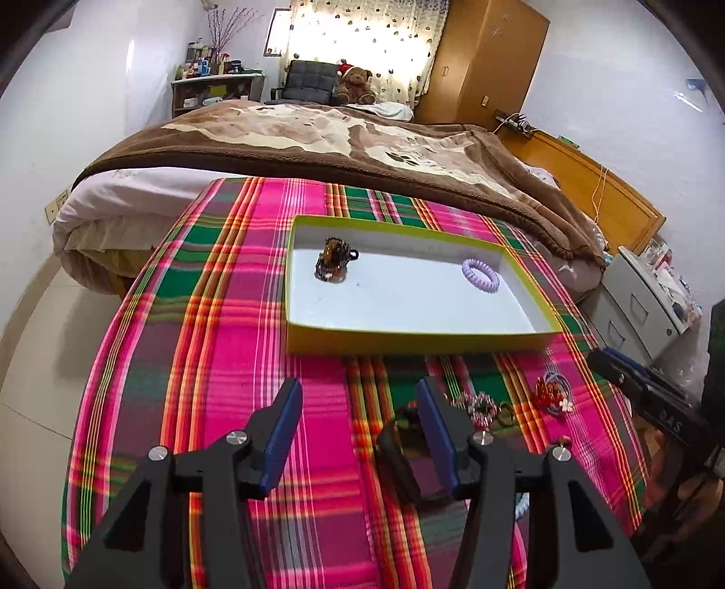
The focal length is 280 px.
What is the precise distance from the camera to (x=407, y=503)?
141 mm

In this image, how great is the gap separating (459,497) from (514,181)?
4.619 feet

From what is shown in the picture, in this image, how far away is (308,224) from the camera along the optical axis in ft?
0.918

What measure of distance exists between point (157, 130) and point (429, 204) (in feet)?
2.556

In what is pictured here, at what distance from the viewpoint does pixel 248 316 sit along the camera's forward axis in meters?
0.209

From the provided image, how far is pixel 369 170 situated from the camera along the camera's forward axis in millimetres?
537

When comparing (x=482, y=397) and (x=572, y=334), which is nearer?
(x=482, y=397)

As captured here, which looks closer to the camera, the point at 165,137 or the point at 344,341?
the point at 344,341

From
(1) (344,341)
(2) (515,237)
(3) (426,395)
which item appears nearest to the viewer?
(3) (426,395)

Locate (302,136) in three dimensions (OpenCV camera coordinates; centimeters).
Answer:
(-18.7, -59.2, 79.5)

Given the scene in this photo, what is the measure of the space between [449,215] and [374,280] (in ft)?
0.830

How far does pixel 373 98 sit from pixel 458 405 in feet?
8.278

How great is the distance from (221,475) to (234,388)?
0.391 feet

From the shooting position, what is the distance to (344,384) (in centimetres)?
19.1

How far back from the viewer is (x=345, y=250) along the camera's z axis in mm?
259

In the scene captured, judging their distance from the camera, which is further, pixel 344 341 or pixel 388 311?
pixel 388 311

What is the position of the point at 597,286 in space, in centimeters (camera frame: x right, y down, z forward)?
(89.3, -9.5, 75.2)

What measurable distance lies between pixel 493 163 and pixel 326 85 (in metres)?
1.590

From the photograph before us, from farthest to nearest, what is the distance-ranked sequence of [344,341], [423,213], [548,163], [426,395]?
[548,163] → [423,213] → [344,341] → [426,395]

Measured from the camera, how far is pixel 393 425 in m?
0.158

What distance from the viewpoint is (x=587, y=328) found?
1.063ft

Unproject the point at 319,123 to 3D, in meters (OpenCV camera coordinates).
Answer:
(-0.169, -0.822, 1.003)

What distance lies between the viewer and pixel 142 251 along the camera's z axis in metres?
0.461
